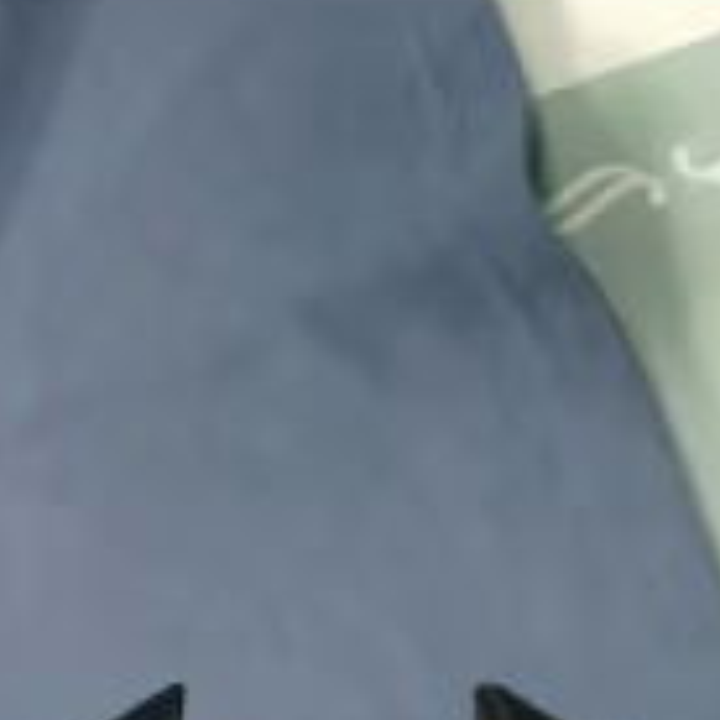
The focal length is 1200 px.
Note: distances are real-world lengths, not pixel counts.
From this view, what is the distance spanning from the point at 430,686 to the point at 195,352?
9.7 centimetres

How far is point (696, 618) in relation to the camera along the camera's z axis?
22.7cm

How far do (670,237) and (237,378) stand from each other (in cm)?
11.2

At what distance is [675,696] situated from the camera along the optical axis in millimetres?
233

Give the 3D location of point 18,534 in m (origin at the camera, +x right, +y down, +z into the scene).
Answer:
(-0.103, 0.052, 0.353)

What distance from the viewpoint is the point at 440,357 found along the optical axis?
0.811ft

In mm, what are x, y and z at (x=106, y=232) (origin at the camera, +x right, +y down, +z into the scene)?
(-62, -31, 298)

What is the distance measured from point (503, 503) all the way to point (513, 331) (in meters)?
0.037

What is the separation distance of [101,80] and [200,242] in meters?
0.045

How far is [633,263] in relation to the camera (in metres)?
0.218

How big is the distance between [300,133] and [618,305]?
77 mm

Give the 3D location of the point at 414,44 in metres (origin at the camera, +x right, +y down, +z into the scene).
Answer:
(0.010, -0.059, 0.233)

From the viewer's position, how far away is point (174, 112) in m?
0.273

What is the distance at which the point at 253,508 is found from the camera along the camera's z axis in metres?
0.291

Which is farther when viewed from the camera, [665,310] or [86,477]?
[86,477]

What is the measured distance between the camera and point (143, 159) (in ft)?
0.931

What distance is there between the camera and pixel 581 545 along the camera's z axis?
9.39 inches

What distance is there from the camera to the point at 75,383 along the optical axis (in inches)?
12.65

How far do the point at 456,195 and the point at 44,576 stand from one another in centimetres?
18.8

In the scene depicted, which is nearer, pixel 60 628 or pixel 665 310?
pixel 665 310

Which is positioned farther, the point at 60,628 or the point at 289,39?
the point at 60,628
